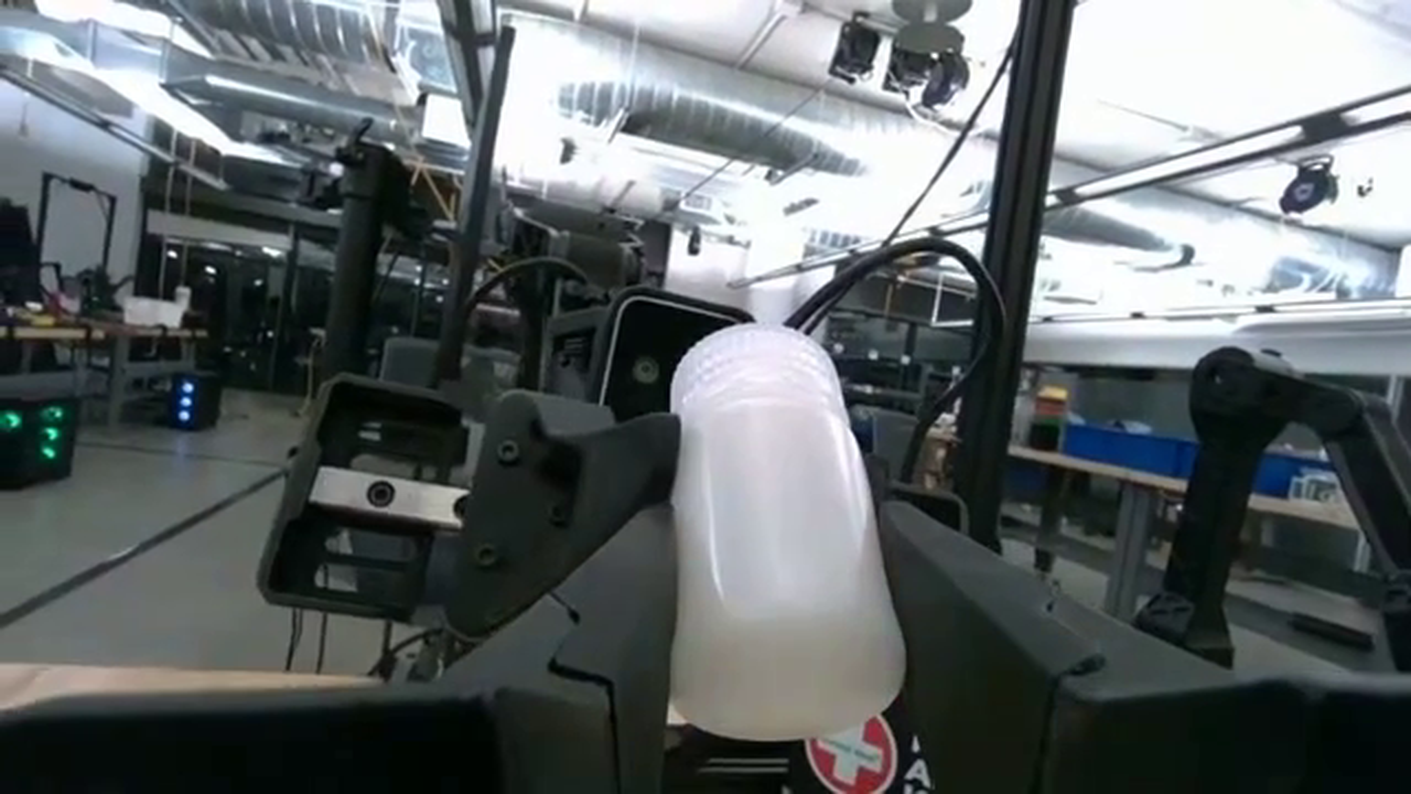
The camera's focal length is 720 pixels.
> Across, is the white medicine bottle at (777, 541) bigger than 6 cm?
No.
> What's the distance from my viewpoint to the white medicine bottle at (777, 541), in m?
0.094 m.
